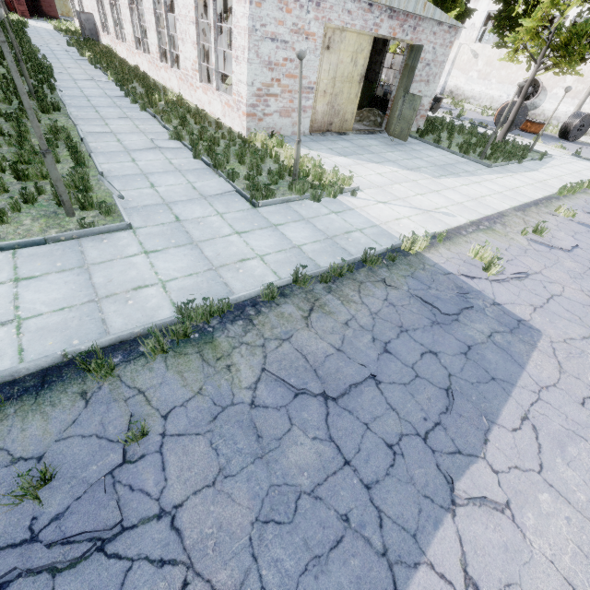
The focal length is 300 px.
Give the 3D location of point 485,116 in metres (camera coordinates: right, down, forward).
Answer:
(18.65, -17.48, 28.91)

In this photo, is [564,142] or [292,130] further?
[564,142]

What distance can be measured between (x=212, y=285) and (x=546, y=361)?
6.02m

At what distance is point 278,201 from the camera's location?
27.0 ft

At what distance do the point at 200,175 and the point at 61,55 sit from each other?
23919mm

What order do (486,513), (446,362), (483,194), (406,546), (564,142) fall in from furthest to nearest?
(564,142)
(483,194)
(446,362)
(486,513)
(406,546)

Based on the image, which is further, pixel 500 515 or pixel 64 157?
pixel 64 157

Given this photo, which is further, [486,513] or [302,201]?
[302,201]

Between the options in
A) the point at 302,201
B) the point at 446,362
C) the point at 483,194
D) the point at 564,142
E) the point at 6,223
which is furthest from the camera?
the point at 564,142

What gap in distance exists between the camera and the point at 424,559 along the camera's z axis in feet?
9.46

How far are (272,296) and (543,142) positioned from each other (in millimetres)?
27952

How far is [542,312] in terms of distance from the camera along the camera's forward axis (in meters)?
6.18

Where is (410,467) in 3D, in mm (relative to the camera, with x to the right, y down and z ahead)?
(1373, 2051, 3500)

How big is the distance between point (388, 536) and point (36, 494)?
3.44 m

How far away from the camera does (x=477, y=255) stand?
7301mm

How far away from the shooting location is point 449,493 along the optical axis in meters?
3.35

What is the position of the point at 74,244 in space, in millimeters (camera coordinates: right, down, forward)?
(-4298, -978, 5742)

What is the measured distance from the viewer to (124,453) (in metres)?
3.21

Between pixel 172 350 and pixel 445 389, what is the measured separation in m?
4.06

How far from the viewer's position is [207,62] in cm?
2031

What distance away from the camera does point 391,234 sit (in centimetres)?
784

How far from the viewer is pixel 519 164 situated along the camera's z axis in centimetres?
1579

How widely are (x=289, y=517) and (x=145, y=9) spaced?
85.3 ft
